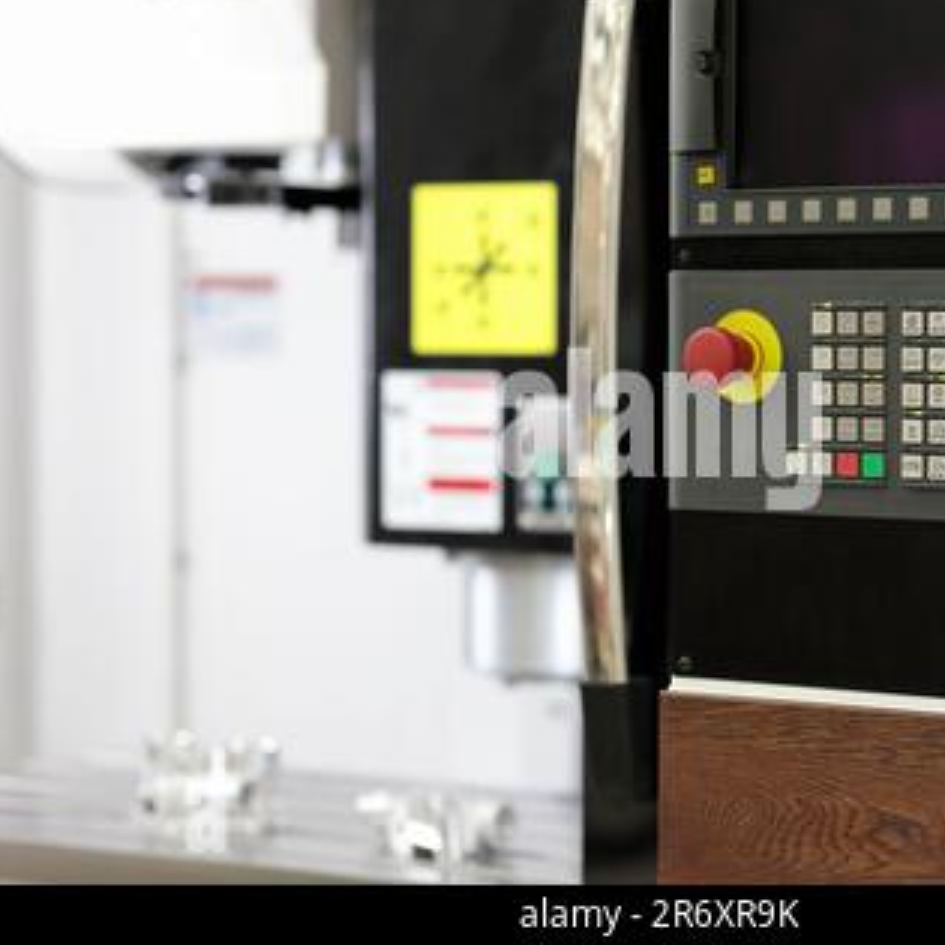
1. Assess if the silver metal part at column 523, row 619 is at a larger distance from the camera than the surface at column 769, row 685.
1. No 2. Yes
2
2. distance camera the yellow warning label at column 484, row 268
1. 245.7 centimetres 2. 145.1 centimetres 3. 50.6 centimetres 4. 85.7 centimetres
1
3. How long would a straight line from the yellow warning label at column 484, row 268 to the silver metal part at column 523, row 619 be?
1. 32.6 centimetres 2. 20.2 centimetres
1
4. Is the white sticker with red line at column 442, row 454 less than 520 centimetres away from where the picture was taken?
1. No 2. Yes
2
